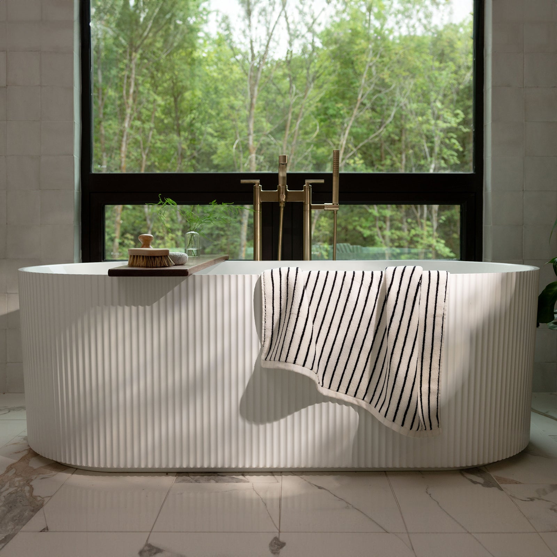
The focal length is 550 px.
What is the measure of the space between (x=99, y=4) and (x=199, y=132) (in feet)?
2.67

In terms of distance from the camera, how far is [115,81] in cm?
282

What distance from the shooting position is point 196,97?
2820 millimetres

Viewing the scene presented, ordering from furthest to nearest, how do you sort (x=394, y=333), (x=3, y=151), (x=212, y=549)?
(x=3, y=151) > (x=394, y=333) > (x=212, y=549)

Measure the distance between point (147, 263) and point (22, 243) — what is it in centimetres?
136

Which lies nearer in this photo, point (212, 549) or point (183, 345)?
point (212, 549)

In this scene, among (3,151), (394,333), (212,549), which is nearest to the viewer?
(212,549)

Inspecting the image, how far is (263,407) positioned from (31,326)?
0.77m

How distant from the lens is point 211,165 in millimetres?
2842

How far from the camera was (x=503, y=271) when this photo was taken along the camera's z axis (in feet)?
7.04

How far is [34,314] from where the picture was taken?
1.72 meters

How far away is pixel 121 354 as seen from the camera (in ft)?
5.40

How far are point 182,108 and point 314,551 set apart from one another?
2.24 metres

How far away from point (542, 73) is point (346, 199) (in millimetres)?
1109

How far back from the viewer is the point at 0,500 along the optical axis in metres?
1.52

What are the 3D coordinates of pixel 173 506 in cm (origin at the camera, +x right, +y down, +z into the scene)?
(-29, 62, 150)

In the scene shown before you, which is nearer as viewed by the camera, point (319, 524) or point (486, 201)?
point (319, 524)

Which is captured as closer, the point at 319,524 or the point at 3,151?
the point at 319,524

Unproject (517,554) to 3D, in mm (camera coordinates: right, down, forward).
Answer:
(553, 639, 1270)

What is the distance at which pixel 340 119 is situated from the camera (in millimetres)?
2855

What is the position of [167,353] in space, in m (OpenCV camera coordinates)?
(-0.33, 0.22, 1.64)

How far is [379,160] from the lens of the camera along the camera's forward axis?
9.37ft

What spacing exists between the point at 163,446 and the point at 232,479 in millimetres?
233
